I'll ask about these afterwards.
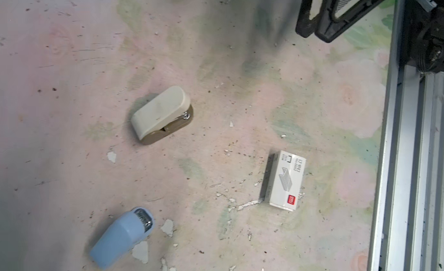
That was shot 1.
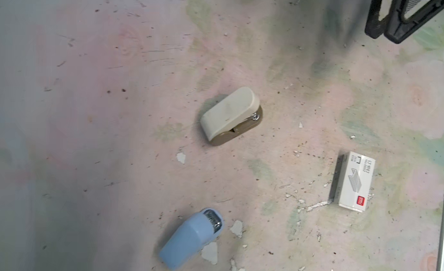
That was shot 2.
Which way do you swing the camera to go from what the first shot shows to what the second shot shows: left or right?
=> left
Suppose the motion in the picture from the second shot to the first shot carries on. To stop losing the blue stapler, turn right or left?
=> left
